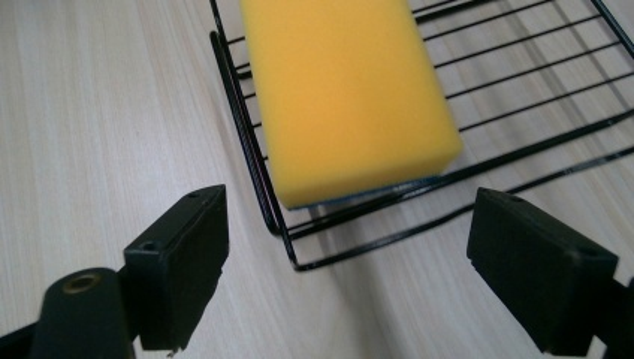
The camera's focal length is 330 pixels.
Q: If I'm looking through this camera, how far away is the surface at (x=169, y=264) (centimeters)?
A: 6.3 centimeters
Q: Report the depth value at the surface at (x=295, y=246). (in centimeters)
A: 17.4 centimeters
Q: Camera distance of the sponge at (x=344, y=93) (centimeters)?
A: 12.2 centimeters
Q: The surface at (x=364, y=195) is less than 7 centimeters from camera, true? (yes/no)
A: No
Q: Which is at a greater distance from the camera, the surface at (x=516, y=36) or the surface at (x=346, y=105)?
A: The surface at (x=516, y=36)
